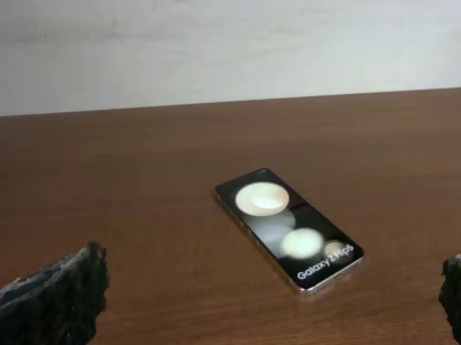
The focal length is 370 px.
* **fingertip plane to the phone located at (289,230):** 0.202 m.
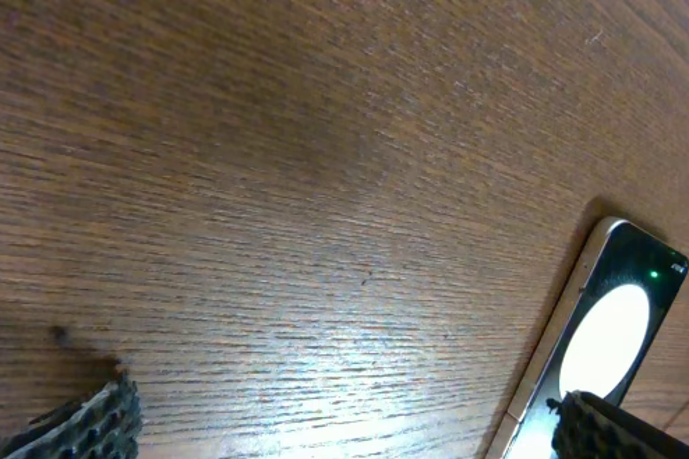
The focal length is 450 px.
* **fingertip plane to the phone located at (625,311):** 0.079 m.
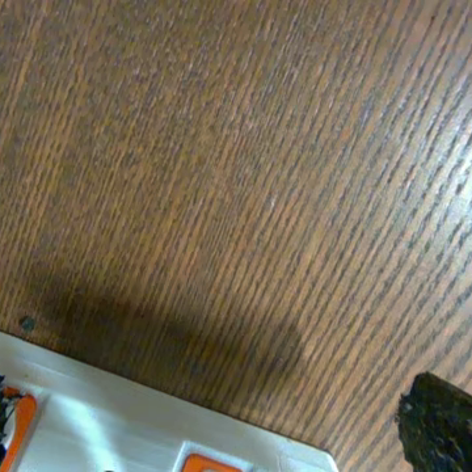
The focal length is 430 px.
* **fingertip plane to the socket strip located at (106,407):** 0.006 m.
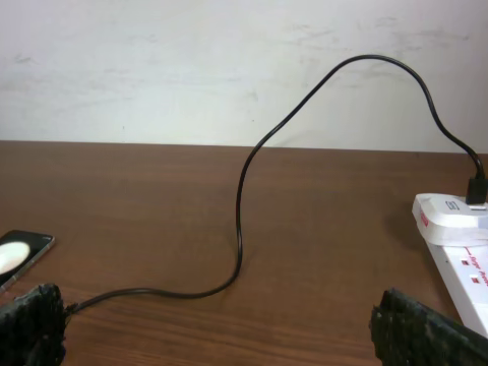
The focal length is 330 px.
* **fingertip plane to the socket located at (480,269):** 0.164 m.
